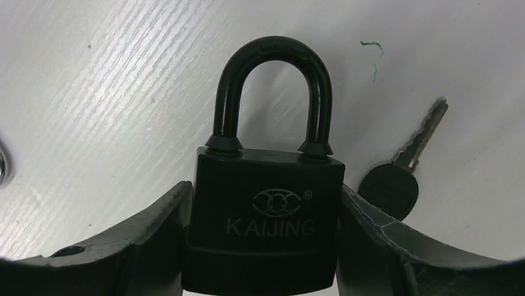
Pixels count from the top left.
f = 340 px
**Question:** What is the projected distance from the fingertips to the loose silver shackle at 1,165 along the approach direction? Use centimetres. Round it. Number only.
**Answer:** 1

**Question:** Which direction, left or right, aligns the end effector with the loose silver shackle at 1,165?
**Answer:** left

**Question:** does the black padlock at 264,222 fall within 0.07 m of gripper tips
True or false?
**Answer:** True.

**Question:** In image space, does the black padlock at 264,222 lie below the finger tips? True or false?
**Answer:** True.

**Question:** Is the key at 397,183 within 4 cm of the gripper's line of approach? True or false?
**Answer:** False.

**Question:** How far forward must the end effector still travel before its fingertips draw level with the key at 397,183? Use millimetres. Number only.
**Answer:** 6

